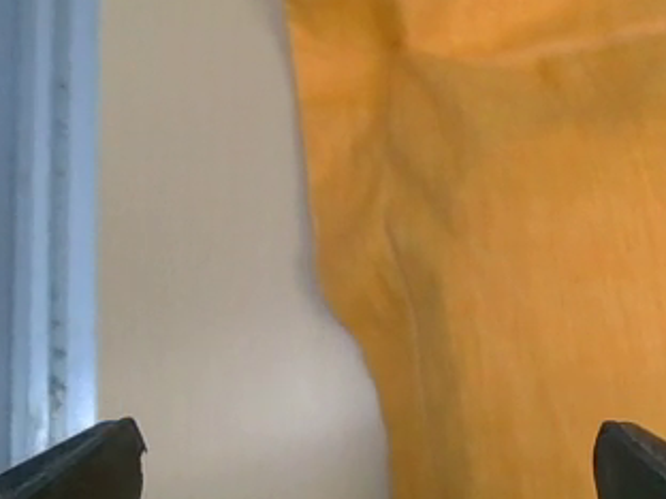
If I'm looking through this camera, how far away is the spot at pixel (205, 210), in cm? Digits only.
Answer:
40
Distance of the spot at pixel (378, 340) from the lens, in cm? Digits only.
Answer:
37
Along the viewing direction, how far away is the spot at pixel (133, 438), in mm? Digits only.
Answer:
149
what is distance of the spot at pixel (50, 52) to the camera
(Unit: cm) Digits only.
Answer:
43
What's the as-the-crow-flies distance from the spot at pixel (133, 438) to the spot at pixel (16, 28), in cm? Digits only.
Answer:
33
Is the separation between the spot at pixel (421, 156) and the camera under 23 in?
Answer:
Yes.
